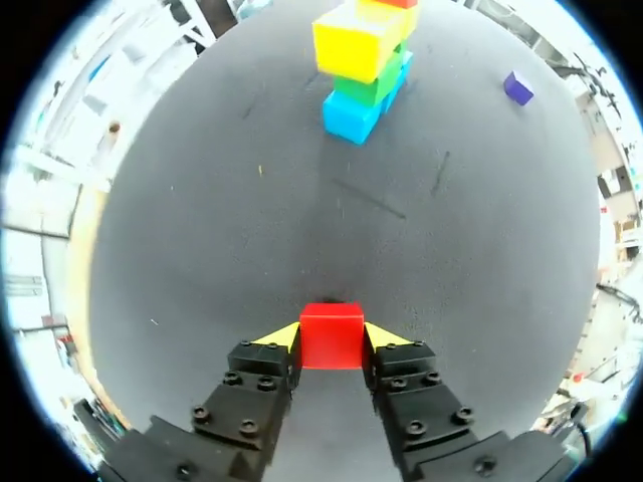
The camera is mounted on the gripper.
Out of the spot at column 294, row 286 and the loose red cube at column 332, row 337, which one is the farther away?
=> spot at column 294, row 286
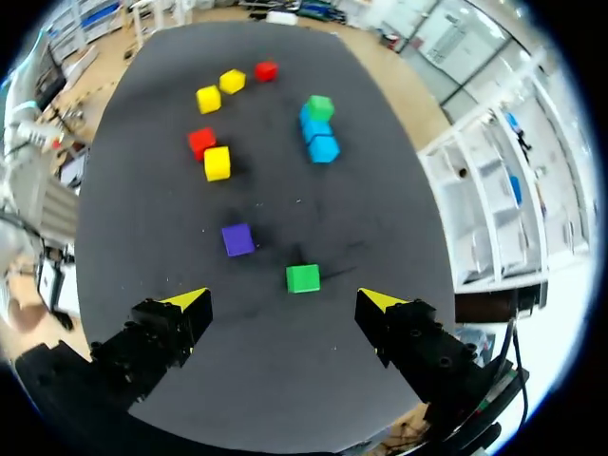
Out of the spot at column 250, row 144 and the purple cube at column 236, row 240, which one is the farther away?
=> spot at column 250, row 144
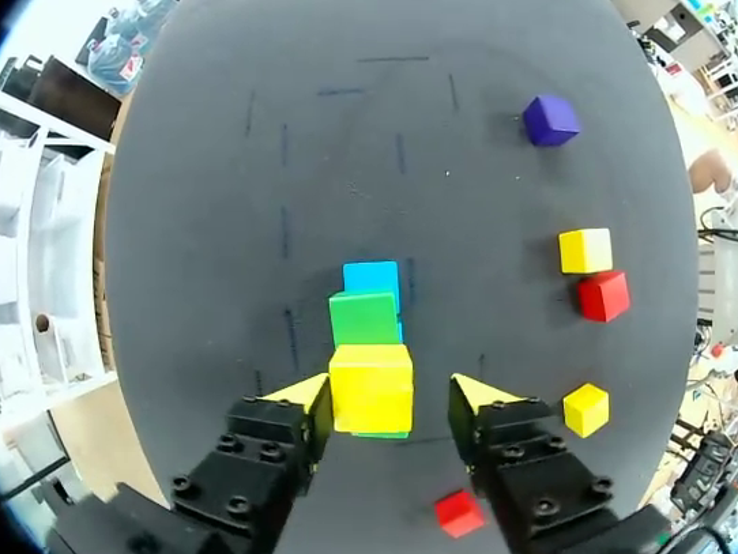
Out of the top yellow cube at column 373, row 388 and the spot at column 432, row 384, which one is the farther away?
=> spot at column 432, row 384
